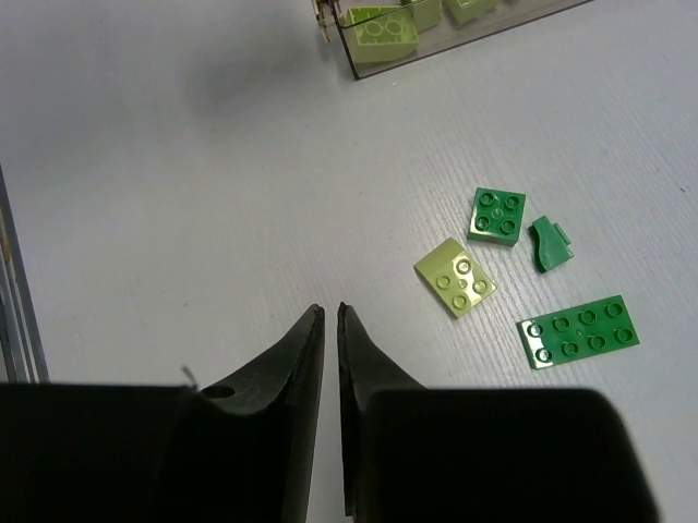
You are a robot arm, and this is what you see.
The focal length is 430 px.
Query: Sideways bump of the green fragment at pixel (x=597, y=327) with the gripper: leading edge is left or right, camera view?
Result: right
Query: Is it wrong to say that the green fragment at pixel (x=597, y=327) sits left of the square green brick at pixel (x=449, y=269) from the camera's point of view?
Result: yes
